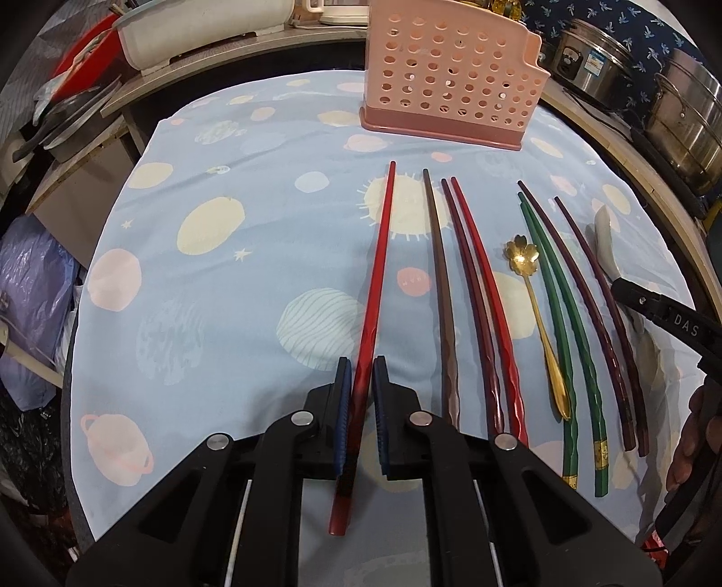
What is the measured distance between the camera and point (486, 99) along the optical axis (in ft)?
0.665

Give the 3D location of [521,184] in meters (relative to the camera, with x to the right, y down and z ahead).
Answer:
(0.147, -0.099, 0.211)

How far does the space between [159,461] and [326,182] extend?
209mm

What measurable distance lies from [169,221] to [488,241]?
0.233 m

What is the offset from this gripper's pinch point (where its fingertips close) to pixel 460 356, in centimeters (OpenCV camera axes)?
(5.1, -0.2, 0.3)

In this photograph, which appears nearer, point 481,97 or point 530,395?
point 530,395

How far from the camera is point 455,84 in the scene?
19.2 cm

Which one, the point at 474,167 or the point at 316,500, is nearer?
the point at 316,500

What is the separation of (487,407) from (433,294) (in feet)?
0.223

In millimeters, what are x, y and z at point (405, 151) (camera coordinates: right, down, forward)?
(39, -126, 222)

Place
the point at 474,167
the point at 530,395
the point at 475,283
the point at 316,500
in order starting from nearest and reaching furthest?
the point at 316,500 → the point at 530,395 → the point at 475,283 → the point at 474,167

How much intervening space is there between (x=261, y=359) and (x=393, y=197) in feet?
0.453

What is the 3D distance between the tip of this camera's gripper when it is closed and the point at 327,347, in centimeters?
1.9

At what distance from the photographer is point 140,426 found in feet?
0.330

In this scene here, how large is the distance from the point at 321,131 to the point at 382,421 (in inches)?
9.94

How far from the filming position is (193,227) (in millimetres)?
166

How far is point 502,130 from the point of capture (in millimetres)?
235

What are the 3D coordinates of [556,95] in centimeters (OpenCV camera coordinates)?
(43.1, -44.0, 38.0)

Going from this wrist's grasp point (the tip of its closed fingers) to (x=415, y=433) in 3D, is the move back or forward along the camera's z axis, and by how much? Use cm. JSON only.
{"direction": "back", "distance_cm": 6.1}

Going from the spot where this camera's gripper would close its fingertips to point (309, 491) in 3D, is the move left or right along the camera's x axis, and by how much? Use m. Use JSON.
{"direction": "left", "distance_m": 0.023}

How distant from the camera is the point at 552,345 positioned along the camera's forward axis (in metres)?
0.138

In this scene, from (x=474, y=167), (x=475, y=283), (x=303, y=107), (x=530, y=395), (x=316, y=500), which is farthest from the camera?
(x=303, y=107)

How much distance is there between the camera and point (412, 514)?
9.4cm

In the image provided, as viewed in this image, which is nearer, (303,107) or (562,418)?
(562,418)

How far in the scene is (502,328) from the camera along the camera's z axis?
139 millimetres

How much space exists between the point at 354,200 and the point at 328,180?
0.030m

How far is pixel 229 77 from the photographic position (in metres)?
0.383
